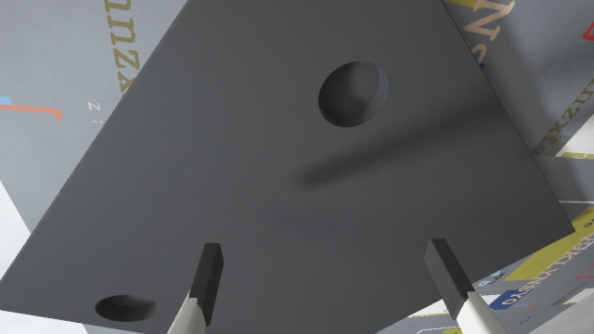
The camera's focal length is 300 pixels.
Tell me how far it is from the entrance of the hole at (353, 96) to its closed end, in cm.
0.7

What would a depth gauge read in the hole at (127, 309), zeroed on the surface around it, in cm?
0.8

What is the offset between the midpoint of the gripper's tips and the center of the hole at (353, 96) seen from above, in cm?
4.2

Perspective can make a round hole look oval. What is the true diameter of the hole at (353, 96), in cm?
2.2

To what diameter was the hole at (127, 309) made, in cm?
2.8

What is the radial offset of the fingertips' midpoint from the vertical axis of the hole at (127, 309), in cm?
11.1

